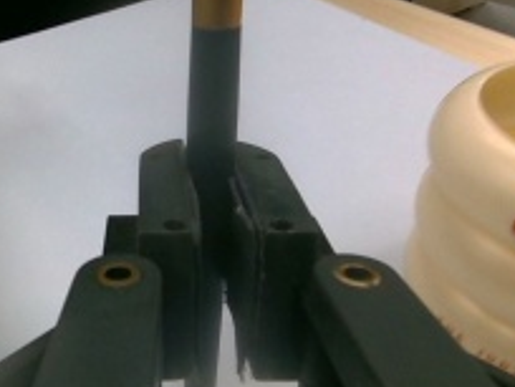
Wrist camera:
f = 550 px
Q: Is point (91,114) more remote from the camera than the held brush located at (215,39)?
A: yes
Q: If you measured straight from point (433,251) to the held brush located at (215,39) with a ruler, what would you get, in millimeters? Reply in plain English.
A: Straight-line distance, point (433,251) to the held brush located at (215,39): 168 millimeters.
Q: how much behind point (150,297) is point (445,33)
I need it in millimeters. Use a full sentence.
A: Along the depth axis, point (445,33) lies beyond point (150,297) by 456 millimeters.
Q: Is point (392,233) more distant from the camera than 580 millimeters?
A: no
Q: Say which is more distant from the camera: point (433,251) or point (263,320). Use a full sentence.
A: For point (433,251) versus point (263,320), the deeper object is point (433,251).
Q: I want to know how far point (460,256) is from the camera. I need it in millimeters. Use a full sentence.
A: The distance from the camera to point (460,256) is 212 millimeters.
